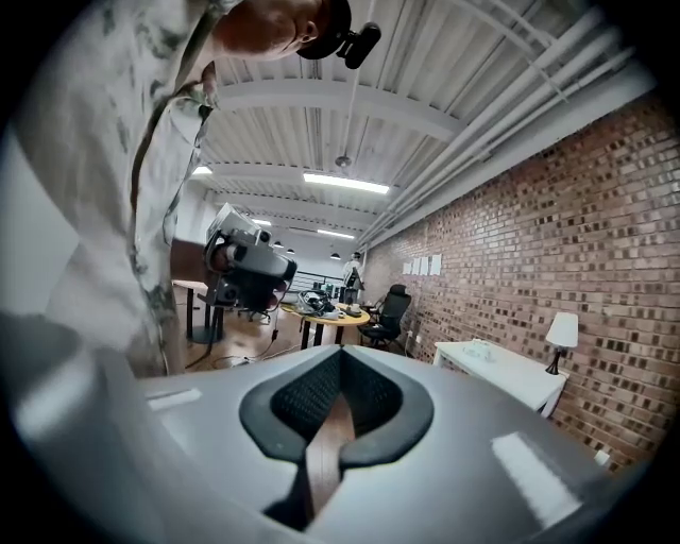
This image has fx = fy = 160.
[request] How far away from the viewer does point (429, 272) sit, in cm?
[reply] roughly 218.1 cm
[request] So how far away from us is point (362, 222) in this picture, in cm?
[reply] roughly 436.4 cm
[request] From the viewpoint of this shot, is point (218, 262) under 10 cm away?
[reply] no
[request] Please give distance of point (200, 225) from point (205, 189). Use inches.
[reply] roughly 43.3 in
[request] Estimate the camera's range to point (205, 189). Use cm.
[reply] roughly 362.9 cm
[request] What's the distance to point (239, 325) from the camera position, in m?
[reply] roughly 2.316 m
